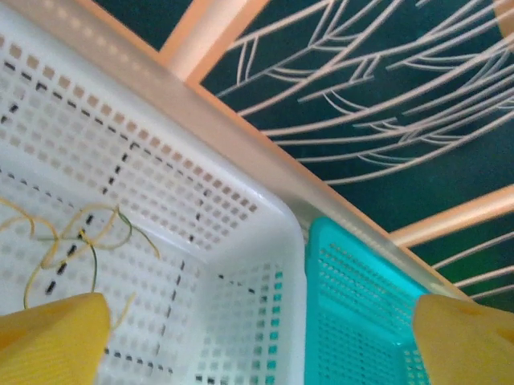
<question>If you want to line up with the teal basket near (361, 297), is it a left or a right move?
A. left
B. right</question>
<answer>B</answer>
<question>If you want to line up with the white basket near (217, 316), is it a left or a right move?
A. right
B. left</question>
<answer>B</answer>
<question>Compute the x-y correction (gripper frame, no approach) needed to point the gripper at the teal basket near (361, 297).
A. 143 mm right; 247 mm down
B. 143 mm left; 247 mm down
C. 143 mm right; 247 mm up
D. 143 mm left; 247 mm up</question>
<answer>A</answer>
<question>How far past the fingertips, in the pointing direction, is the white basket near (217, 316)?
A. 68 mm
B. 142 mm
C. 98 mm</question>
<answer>B</answer>
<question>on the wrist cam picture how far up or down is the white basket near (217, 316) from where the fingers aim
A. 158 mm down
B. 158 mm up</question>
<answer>A</answer>
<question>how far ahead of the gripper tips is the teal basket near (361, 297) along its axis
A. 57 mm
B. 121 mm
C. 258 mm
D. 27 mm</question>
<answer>C</answer>
